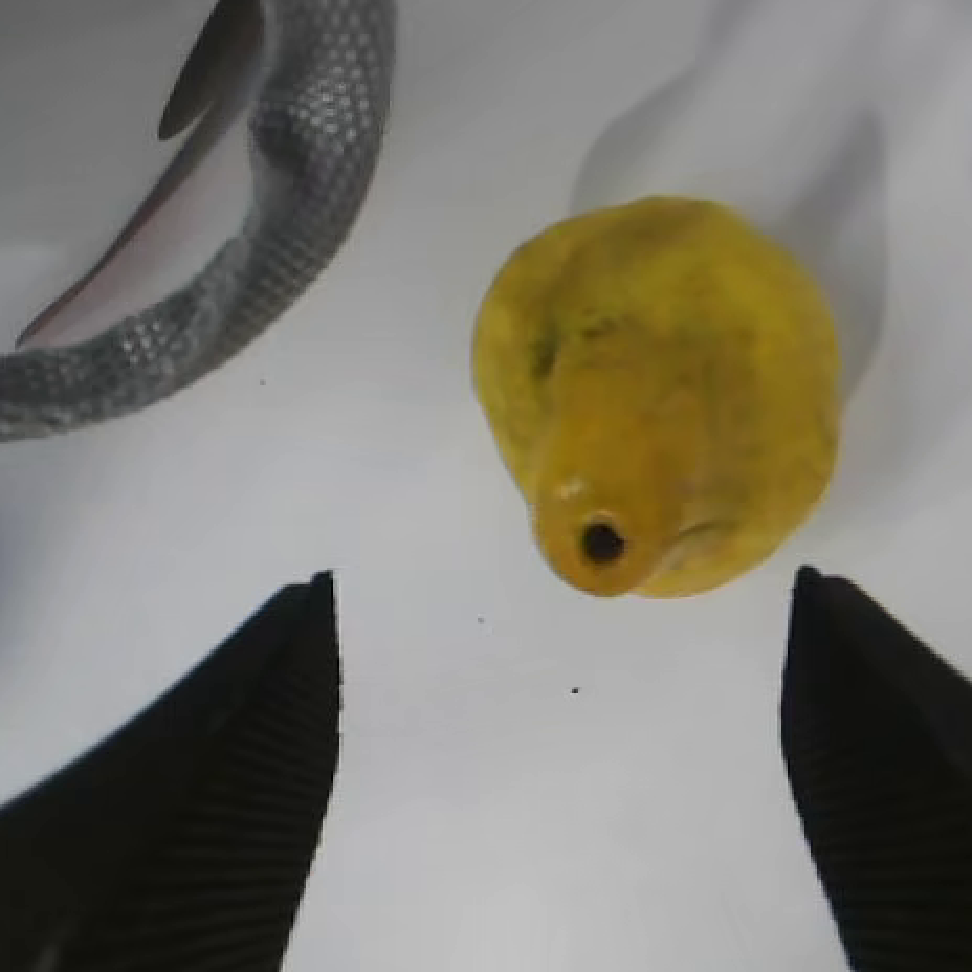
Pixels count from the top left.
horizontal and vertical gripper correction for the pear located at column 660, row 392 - 0.017 m to the right; 0.013 m up
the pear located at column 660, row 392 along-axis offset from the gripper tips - 0.046 m
